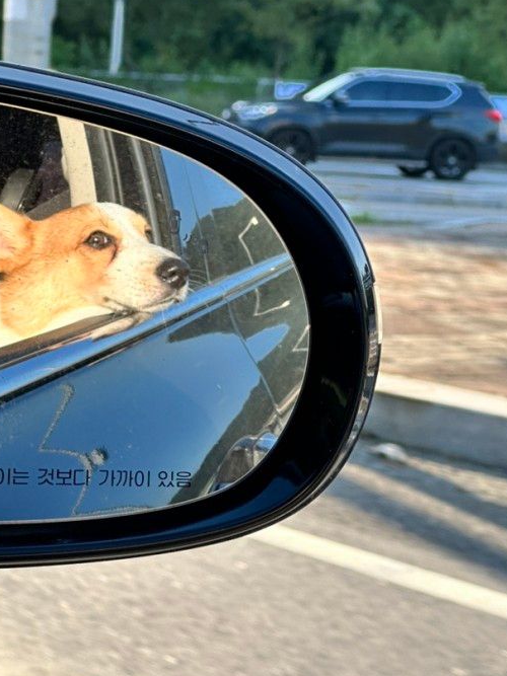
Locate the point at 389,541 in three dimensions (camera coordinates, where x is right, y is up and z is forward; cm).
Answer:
(39, -59, 426)

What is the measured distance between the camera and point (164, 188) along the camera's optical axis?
52.2 inches

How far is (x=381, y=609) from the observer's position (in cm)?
362

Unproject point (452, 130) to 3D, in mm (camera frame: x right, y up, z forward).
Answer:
(3555, 3710, 26075)

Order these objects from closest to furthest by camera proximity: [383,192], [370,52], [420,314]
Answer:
1. [420,314]
2. [383,192]
3. [370,52]

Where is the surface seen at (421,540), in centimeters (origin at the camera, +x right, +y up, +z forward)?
(49, -59, 430)

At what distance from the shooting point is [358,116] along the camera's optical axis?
2620 cm

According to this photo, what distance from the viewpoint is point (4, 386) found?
4.33 ft

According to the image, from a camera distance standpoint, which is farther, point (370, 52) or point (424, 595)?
point (370, 52)

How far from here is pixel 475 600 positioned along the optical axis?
12.2 ft

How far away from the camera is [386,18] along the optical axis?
47181mm

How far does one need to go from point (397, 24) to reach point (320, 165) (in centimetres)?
2223

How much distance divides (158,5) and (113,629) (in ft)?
122

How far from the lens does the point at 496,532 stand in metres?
4.42

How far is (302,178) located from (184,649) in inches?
85.6

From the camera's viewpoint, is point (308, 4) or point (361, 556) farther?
point (308, 4)

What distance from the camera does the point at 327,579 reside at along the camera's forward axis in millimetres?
3838

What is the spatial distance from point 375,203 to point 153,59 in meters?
22.6

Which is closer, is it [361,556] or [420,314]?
[361,556]

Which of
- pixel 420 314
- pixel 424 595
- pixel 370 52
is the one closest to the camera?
pixel 424 595

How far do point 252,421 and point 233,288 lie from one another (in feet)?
0.41

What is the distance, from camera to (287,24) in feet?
141

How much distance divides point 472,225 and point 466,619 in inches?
419
